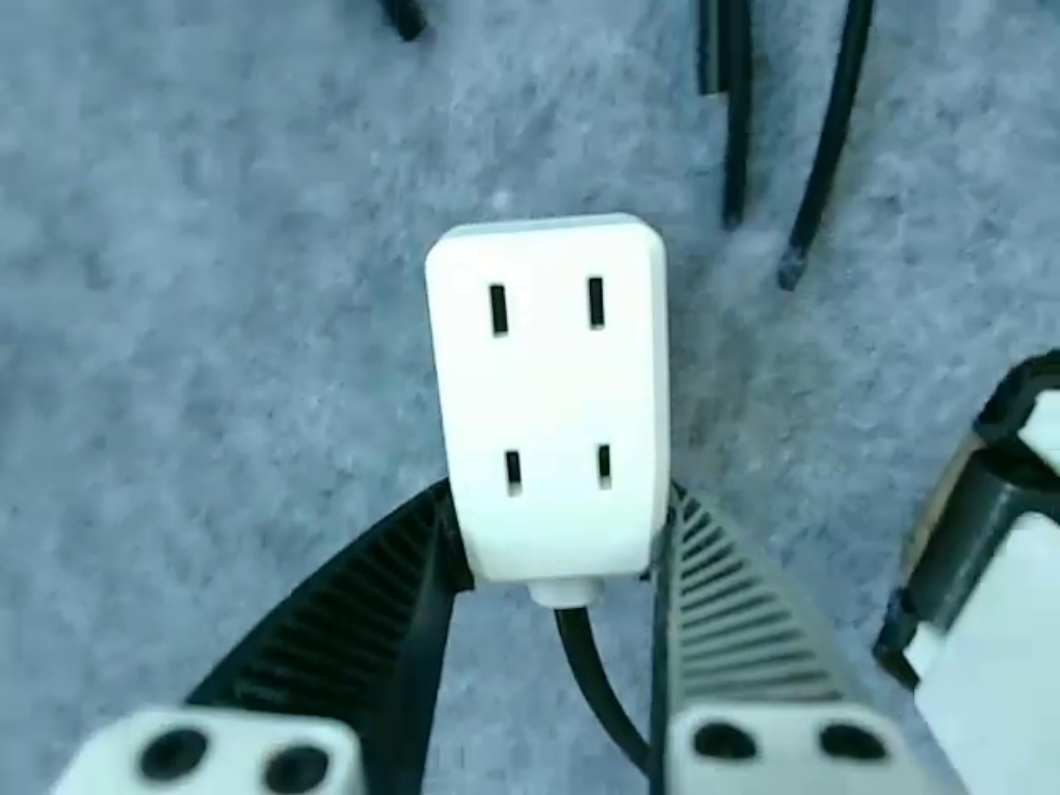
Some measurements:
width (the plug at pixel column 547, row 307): 3.3 centimetres
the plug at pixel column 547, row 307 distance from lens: 10.3 centimetres
